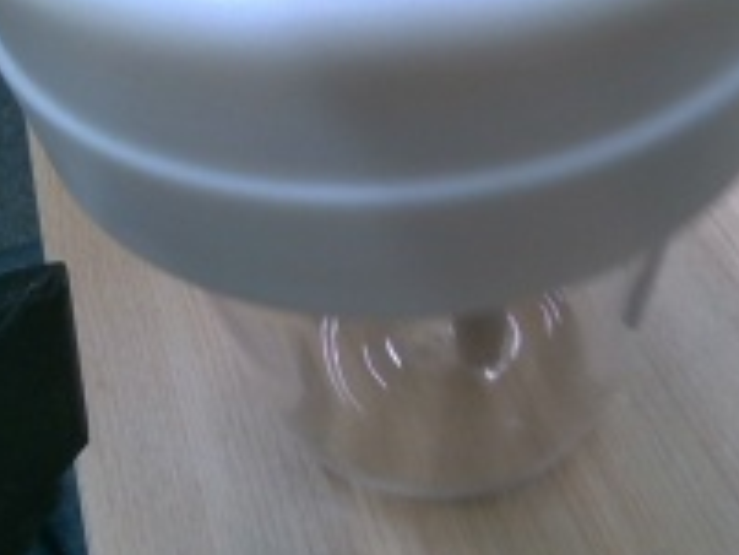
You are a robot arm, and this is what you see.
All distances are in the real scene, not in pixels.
1. Kindly provide the distance between the point at (413, 509) and the point at (468, 549).
1.2 cm
2. Kindly provide the distance between the point at (685, 461) and the point at (101, 439).
11.2 cm
3. Kindly provide the distance between the point at (237, 545) and the point at (358, 494).
2.3 cm
4. Is the camera more than 7.7 cm away from the point at (101, 439)? Answer yes or no.
yes
5. Checking: how far is the point at (413, 509) from my camera right now?
14.8 cm
6. Let me know the depth of the point at (237, 545).
14.8 cm
